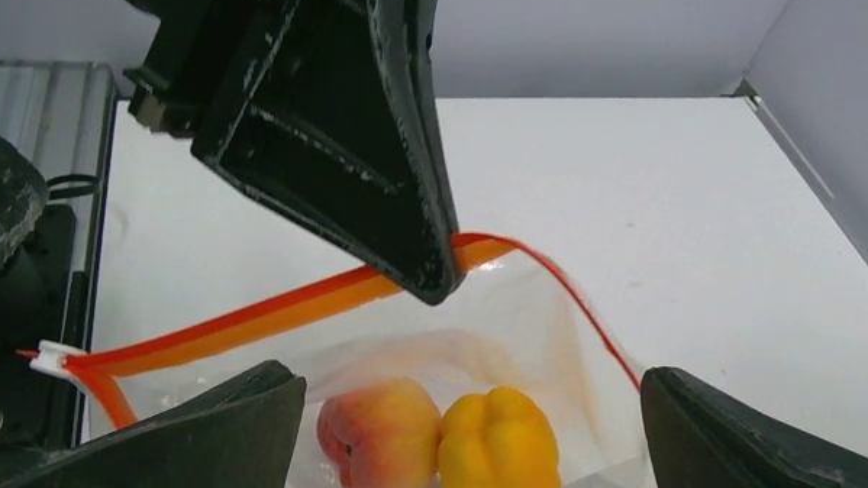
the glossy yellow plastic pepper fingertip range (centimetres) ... 20.4
